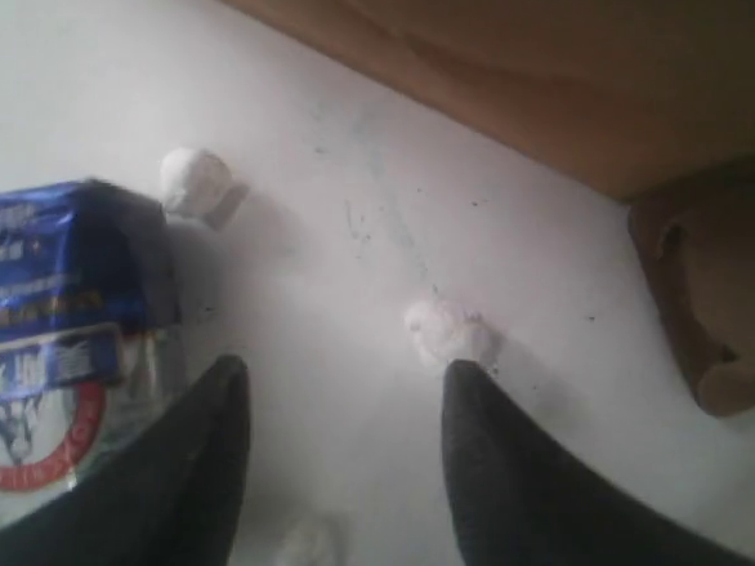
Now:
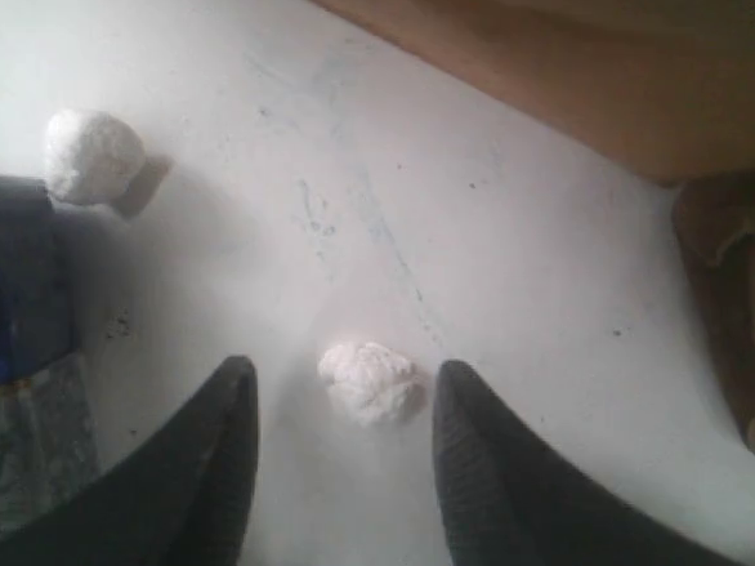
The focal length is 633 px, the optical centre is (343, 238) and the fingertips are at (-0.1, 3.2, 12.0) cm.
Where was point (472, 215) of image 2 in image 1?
[476, 226]
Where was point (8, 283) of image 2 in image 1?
[142, 264]
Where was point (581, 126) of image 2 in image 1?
[553, 155]
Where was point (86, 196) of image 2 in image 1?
[190, 210]
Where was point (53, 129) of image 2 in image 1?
[169, 159]
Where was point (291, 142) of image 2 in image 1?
[338, 172]
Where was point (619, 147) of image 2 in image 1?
[587, 172]
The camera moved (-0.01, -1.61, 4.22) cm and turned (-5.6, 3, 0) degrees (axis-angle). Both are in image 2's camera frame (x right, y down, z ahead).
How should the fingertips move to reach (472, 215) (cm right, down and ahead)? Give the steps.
In image 1: (476, 226)
Lens distortion: small
With the camera's turn undone = (476, 226) rotated by (5.6, -3, 0) degrees = (442, 164)
Shift in y = 164 - 215 = -51 px
Pixels from centre = 164 - 238 = -74 px
Depth = (focal length · move down - pixels from centre · move ahead) / shift = (633 · (-1.61) - (-74) · 4.22) / (-51) = (-1019.13 - (-312.28)) / (-51) = -706.85 / (-51) = 13.9 cm
Right of the camera = (x - centre x) · depth / focal length = (472 - 343) · 13.9 / 633 = 2.8 cm
Down from the camera = (y - centre y) · depth / focal length = (215 - 238) · 13.9 / 633 = -0.5 cm
From the fingertips = (right, down, depth) - fingertips = (2.8, -0.5, 13.9) - (-0.1, 3.2, 12.0) = (2.9, -3.7, 1.9) cm
Between the fingers? no
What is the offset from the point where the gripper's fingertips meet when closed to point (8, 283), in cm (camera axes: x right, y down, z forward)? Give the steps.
In image 1: (142, 264)
Lens distortion: small
With the camera's turn undone = (142, 264) rotated by (5.6, -3, 0) degrees = (105, 202)
Shift in x = 105 - 8 = 97 px
Pixels from centre = 105 - 343 = -238 px
Depth = (focal length · move right - pixels from centre · move ahead) / shift = (633 · (-0.01) - (-238) · 4.22) / 97 = (-6.33 - (-1004.36)) / 97 = 998.03 / 97 = 10.3 cm
Right of the camera = (x - centre x) · depth / focal length = (8 - 343) · 10.3 / 633 = -5.5 cm
Down from the camera = (y - centre y) · depth / focal length = (283 - 238) · 10.3 / 633 = 0.7 cm
From the fingertips = (right, down, depth) - fingertips = (-5.5, 0.7, 10.3) - (-0.1, 3.2, 12.0) = (-5.4, -2.5, -1.7) cm
Between the fingers? no
